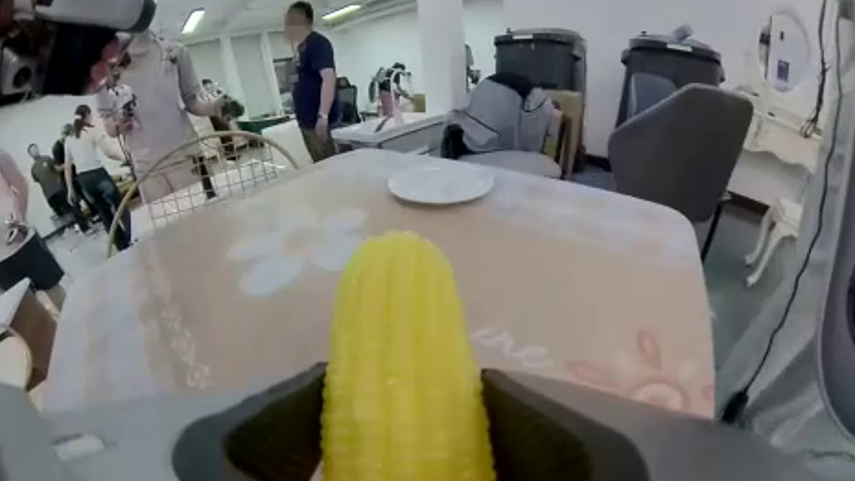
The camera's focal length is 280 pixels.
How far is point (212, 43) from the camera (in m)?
4.336
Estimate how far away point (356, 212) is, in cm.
36.0
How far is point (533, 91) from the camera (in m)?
1.132
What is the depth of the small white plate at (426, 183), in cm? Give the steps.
True span: about 14.9 cm
Edges: (389, 185), (492, 185)
Apparent span = 492 - 389 = 103 px
Depth = focal length * true span / apparent span = 280 * 14.9 / 103 = 40.5 cm
